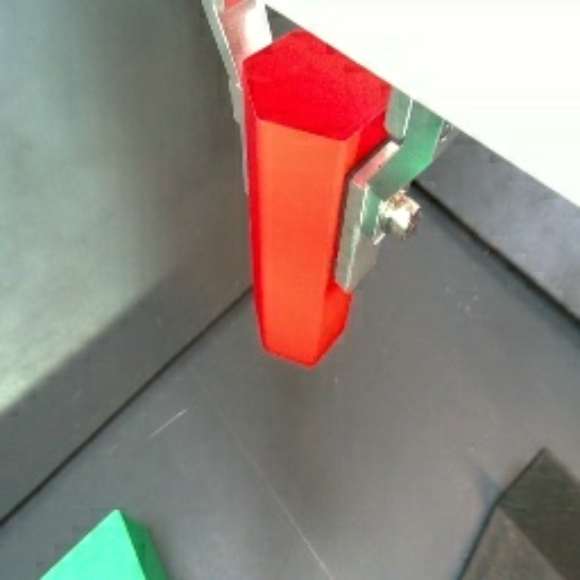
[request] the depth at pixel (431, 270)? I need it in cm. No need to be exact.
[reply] 32cm
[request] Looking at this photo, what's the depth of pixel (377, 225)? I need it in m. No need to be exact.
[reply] 0.12m
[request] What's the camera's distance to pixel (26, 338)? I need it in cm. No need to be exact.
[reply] 21cm
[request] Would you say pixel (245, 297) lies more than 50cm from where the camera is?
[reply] No
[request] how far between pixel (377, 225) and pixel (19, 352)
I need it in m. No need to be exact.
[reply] 0.22m
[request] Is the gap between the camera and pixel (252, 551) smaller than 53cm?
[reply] Yes
